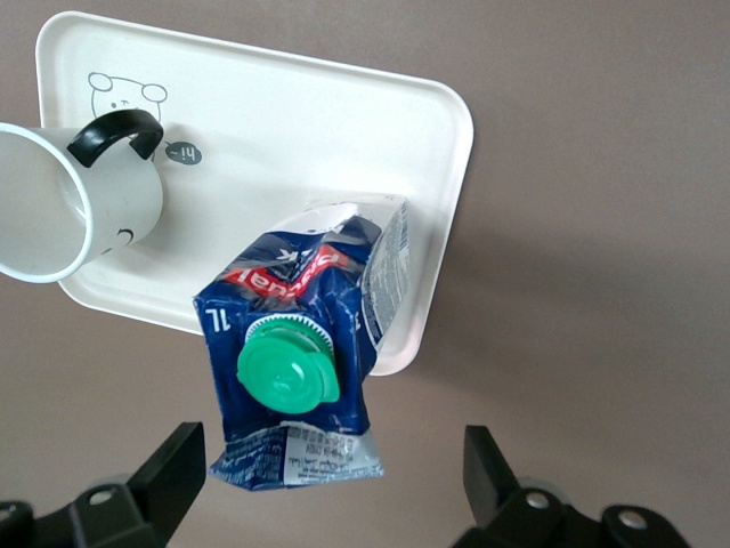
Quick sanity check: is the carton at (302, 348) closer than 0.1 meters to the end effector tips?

Yes.

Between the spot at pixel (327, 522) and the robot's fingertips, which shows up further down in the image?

In the image, the spot at pixel (327, 522) appears further down.

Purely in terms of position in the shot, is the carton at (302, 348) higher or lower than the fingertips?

The carton at (302, 348) is higher in the shot.

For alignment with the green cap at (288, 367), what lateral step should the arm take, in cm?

1.4 centimeters to the left, roughly.

